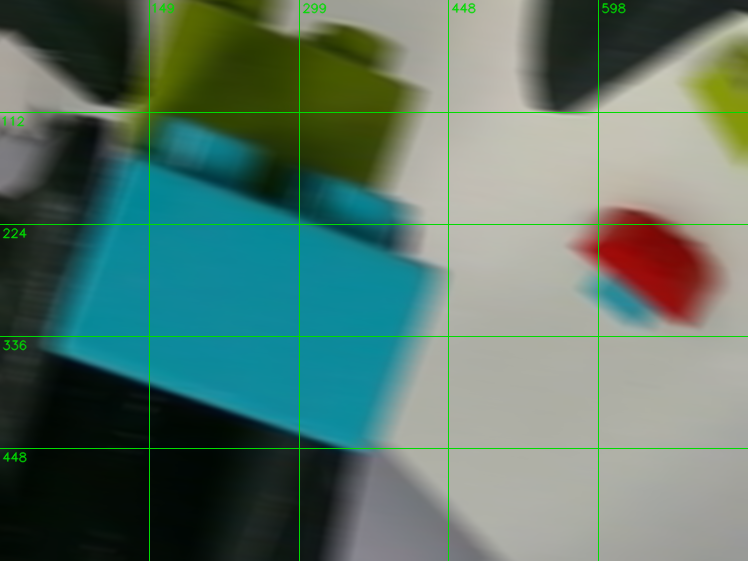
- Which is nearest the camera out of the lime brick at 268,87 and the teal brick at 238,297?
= teal brick
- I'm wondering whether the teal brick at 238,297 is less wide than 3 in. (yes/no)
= yes
